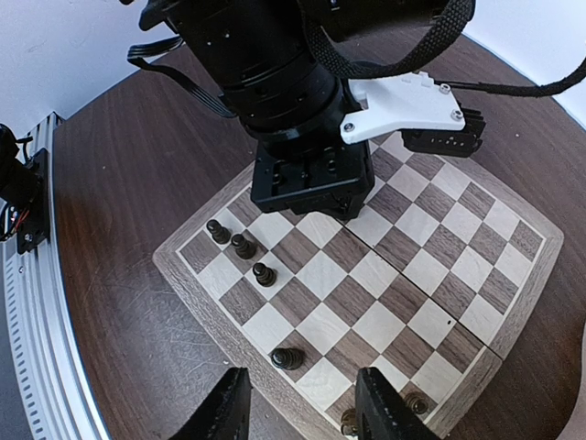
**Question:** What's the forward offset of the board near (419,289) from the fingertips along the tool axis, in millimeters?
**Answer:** Approx. 124 millimeters.

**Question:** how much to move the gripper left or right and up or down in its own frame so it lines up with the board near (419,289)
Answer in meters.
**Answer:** Right 0.09 meters, down 0.06 meters.

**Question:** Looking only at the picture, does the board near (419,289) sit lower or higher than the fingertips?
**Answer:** Higher.

